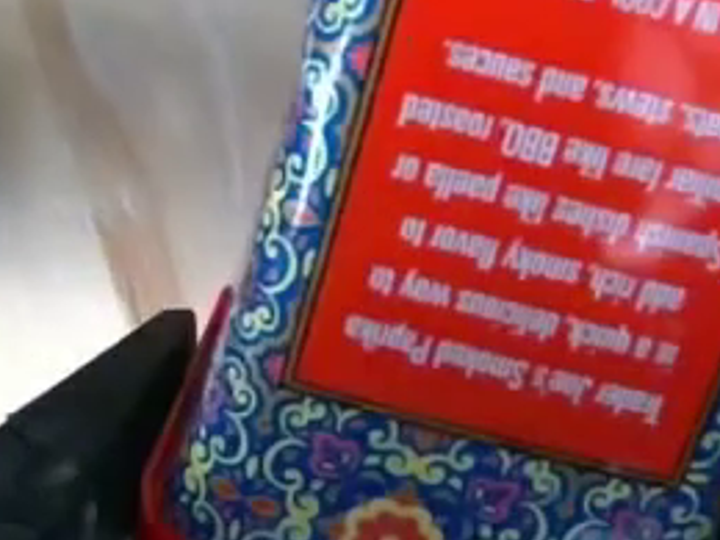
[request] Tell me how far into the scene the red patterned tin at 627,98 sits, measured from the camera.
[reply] ~0.062 meters
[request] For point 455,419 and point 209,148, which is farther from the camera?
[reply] point 209,148
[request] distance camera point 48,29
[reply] ~0.135 meters
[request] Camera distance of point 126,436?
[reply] ~0.074 meters
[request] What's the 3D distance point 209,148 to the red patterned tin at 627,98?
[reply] ~0.091 meters
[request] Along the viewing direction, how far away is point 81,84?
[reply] ~0.139 meters
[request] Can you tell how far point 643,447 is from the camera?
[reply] ~0.069 meters
